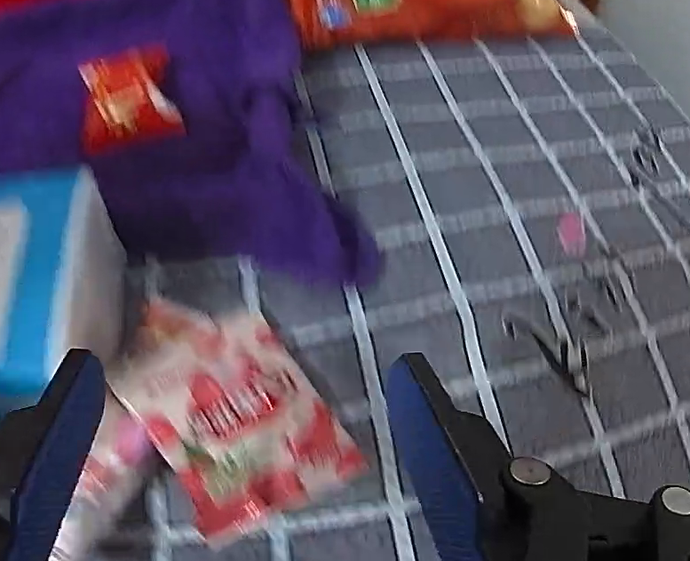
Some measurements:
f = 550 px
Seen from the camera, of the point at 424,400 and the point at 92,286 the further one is the point at 92,286.
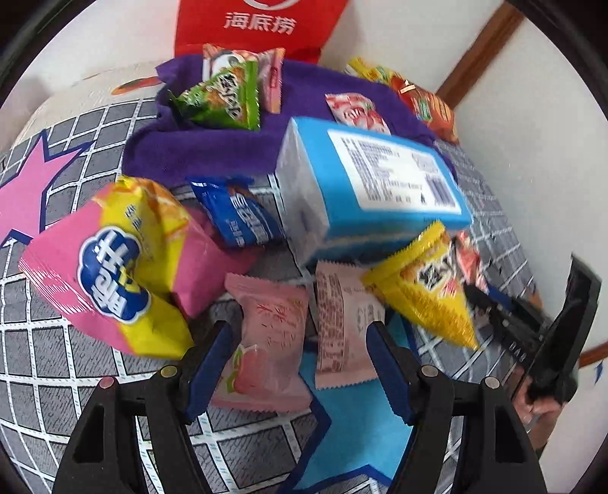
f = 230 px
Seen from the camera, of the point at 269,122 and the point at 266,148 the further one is the point at 269,122.
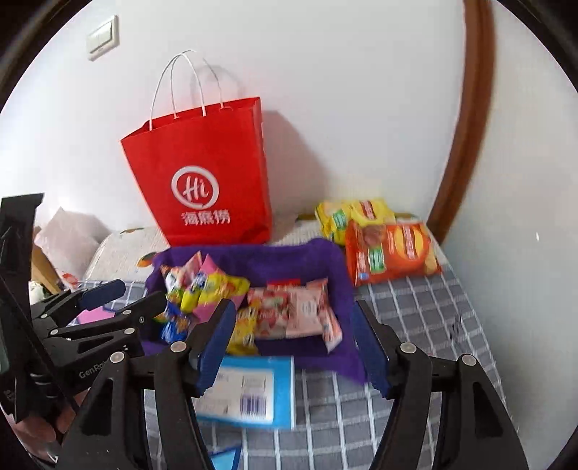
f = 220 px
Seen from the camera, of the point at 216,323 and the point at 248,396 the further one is the point at 248,396.
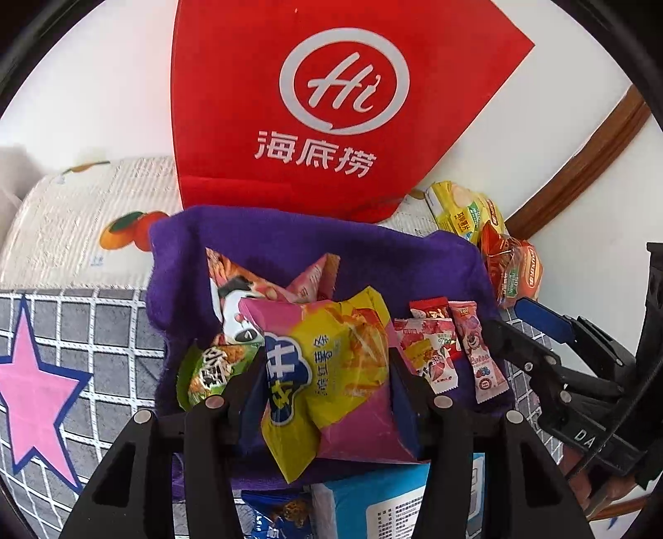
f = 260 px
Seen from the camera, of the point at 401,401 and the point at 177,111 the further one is the point at 177,111.
